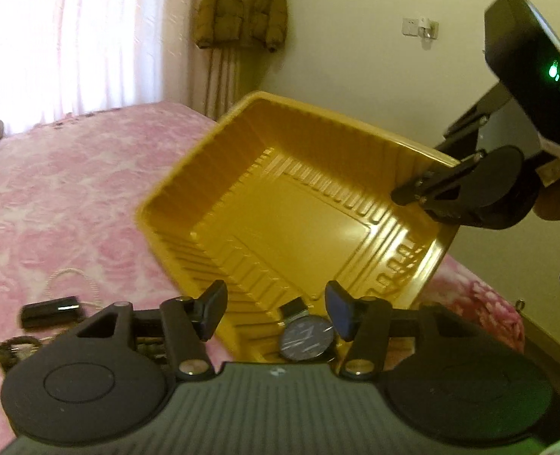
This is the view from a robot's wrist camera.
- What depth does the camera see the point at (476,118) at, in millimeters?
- 156 millimeters
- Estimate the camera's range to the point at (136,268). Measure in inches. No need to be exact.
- 11 inches
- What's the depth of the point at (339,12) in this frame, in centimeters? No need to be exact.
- 118 centimeters
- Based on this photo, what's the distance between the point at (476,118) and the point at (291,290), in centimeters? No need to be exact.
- 21 centimeters
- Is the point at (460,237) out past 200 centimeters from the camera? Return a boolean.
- false
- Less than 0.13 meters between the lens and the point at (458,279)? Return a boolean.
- false
